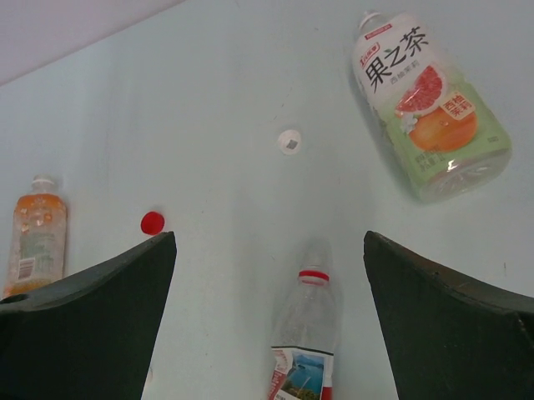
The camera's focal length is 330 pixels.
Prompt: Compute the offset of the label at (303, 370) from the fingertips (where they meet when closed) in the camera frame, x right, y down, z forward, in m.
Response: (0.028, 0.124, 0.120)

